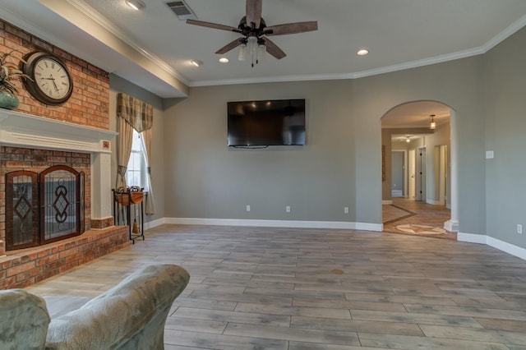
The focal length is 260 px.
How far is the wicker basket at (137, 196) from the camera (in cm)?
441.8
